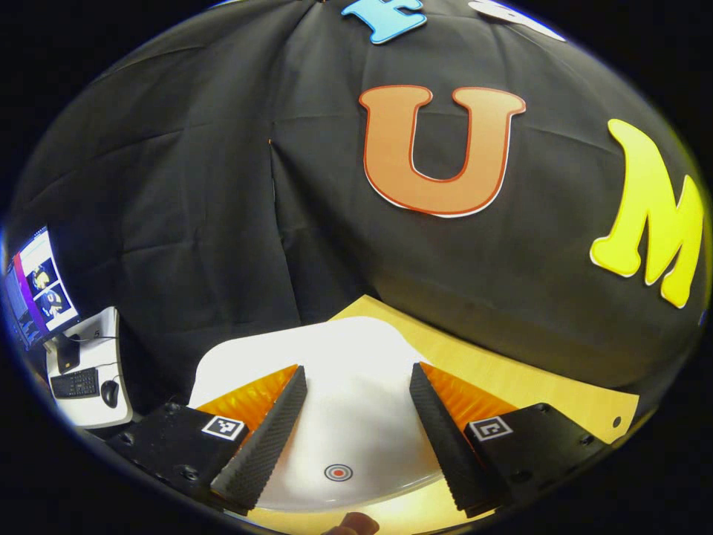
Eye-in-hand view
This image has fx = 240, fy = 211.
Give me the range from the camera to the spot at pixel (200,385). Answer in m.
0.149 m, roughly.
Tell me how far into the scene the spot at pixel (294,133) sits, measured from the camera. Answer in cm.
The depth is 51.4 cm.
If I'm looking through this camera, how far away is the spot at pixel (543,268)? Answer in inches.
It's roughly 11.6 in from the lens.
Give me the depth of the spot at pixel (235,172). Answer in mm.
Maybe 541 mm.
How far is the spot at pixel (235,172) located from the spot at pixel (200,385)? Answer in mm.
~600 mm
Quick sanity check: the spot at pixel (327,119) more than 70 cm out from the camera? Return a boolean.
False
